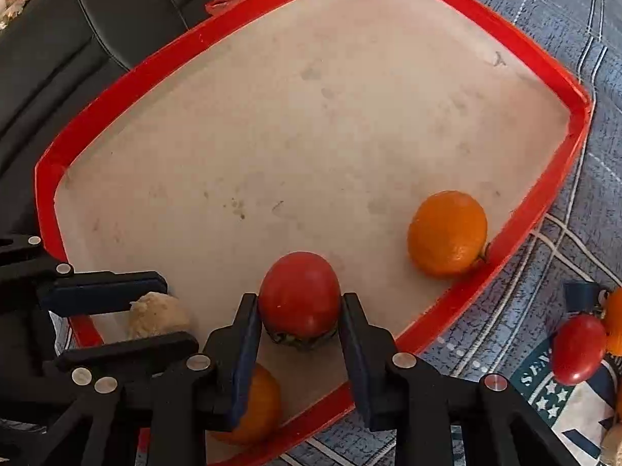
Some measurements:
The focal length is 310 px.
[request] To tow the tan chunk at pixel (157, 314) over to the red cherry tomato at pixel (298, 300), which way should the robot drag it, right or left?
Options: right | left
[reply] right
[request] For a person standing where the camera is and facing the same way, which hand, left or right, is nearer to the tan chunk?
Options: right | left
[reply] left
